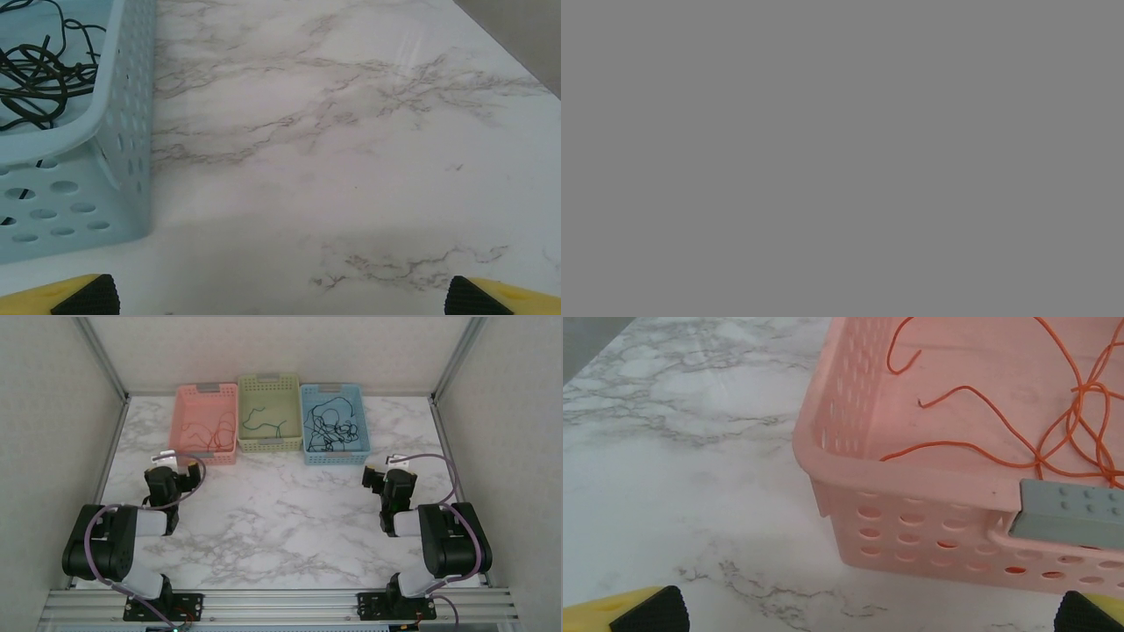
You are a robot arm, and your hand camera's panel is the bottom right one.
- shift to point the gripper at the grey handle plate near (1098, 516): Right 6 centimetres and up 2 centimetres.
- fingertips → the pink basket near (899, 538): 5 centimetres.
